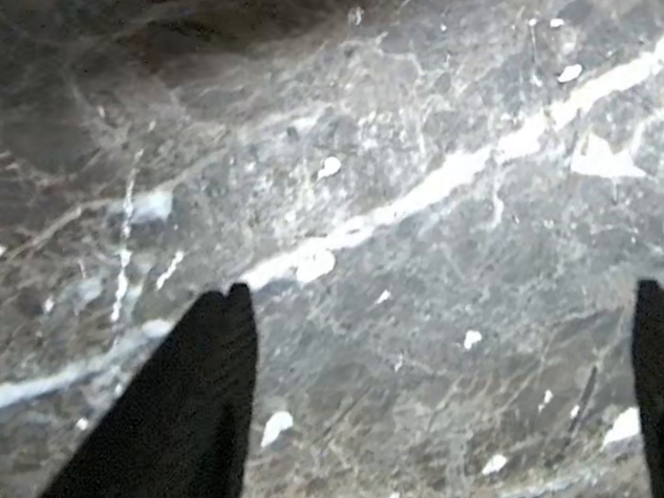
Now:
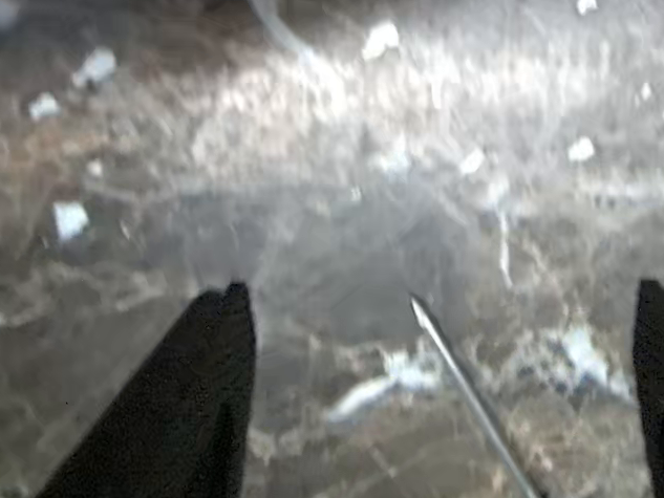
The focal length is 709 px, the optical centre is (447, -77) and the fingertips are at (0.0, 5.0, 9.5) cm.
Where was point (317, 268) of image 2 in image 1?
out of view
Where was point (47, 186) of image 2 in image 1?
out of view
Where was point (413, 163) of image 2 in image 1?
out of view
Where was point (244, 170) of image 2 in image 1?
out of view
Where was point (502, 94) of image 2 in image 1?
[406, 439]
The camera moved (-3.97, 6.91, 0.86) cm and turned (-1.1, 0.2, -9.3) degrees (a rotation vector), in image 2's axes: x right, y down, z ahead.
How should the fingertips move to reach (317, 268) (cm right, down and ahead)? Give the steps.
In image 1: out of view, so can't triangulate
Estimated depth ≈ 15.5 cm
Right of the camera ≈ -2.8 cm
Down from the camera ≈ 7.1 cm
Offset = (right, down, depth) - fingertips = (-2.8, 7.1, 15.5) - (0.0, 5.0, 9.5) = (-2.8, 2.1, 6.0) cm
If I closed now, would that point be between the fingertips? no
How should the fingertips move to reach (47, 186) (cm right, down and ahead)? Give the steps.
In image 1: out of view, so can't triangulate
Estimated depth ≈ 13.8 cm
Right of the camera ≈ -7.8 cm
Down from the camera ≈ 4.8 cm
Offset = (right, down, depth) - fingertips = (-7.8, 4.8, 13.8) - (0.0, 5.0, 9.5) = (-7.8, -0.2, 4.3) cm
If I closed now, would that point be between the fingertips? no
